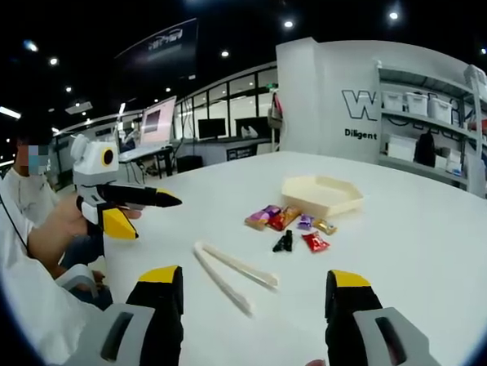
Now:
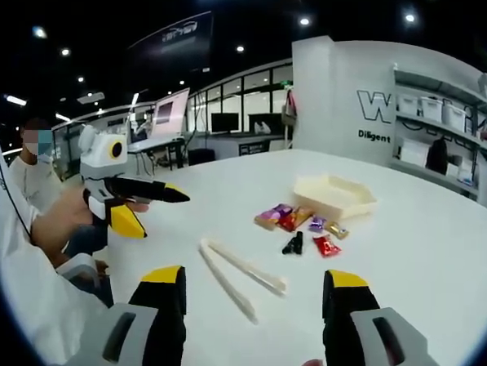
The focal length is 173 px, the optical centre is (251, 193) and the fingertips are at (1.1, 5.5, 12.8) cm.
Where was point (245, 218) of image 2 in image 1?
[236, 220]
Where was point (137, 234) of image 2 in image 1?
[129, 235]
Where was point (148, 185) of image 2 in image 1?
[140, 191]
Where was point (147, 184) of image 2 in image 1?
[139, 190]
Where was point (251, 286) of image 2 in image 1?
[245, 284]
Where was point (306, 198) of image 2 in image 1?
[293, 198]
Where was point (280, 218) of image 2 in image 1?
[269, 219]
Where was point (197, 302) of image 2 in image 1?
[193, 303]
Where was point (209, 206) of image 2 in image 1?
[200, 210]
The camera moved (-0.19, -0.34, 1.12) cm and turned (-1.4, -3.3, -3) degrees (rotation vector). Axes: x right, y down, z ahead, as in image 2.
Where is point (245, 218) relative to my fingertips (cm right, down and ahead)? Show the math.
In image 1: (236, 220)
Lens distortion: small
Without the rotation = (236, 220) rotated by (1.4, 3.3, 3) degrees = (245, 215)
Shift in y = 215 - 218 = -3 px, too small to triangulate
Estimated depth: about 32.3 cm
Right of the camera: about -1.0 cm
Down from the camera: about 4.8 cm
From the fingertips = (right, down, depth) - fingertips = (-1.0, 4.8, 32.3) - (1.1, 5.5, 12.8) = (-2.1, -0.7, 19.5) cm
Is that point where the fingertips would close? no
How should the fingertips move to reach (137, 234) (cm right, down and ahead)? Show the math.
In image 1: (129, 235)
Lens distortion: too large to triangulate
Estimated depth: about 13.3 cm
Right of the camera: about -10.7 cm
Down from the camera: about 3.9 cm
From the fingertips = (right, down, depth) - fingertips = (-10.7, 3.9, 13.3) - (1.1, 5.5, 12.8) = (-11.8, -1.6, 0.5) cm
Is that point where the fingertips would close? no
